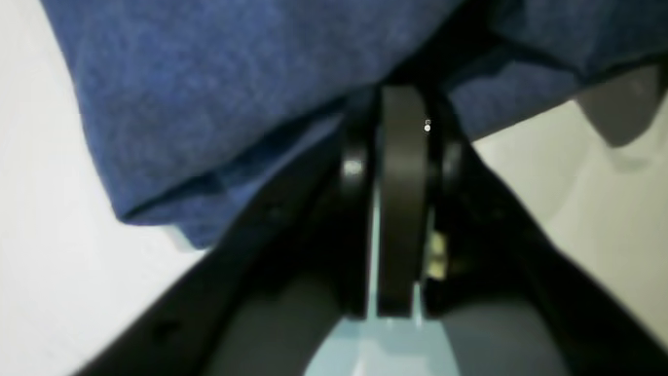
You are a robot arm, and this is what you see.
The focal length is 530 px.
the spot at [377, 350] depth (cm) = 15.0
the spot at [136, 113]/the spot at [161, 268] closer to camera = spot at [136, 113]
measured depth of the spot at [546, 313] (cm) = 6.1
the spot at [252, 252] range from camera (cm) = 7.6
